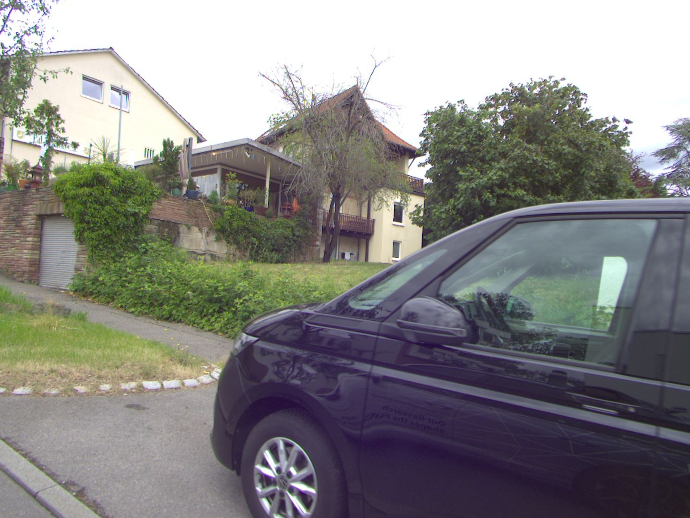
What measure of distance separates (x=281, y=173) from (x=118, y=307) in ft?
34.8

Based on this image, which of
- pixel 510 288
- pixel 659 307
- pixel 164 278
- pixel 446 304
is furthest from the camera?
pixel 164 278

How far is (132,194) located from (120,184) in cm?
38

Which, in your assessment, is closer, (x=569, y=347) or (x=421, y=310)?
(x=421, y=310)

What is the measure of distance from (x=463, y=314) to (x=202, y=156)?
1635 cm

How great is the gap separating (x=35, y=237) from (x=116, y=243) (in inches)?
142

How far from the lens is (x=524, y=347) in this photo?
319 centimetres

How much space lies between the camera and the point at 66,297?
998 cm

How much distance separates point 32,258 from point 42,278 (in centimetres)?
59

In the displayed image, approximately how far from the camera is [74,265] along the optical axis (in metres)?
11.7

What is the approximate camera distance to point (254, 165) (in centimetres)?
1751

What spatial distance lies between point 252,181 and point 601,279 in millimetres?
18465

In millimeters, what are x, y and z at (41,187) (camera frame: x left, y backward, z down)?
(8889, -12737, -1990)

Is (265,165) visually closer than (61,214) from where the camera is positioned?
No

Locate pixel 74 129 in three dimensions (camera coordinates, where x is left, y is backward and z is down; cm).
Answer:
(1449, -2340, -668)

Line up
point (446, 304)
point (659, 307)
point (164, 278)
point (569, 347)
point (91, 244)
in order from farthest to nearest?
point (91, 244) > point (164, 278) > point (569, 347) > point (446, 304) > point (659, 307)

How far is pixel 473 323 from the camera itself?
6.16ft

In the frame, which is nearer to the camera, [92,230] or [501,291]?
[501,291]

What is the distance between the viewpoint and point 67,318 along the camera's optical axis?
6462 millimetres

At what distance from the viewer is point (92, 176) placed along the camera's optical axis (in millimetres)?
10521

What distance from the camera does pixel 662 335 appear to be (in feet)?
4.62

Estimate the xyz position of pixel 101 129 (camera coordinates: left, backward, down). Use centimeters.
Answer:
(1364, -2441, -695)

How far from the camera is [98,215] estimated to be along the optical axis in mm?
10488
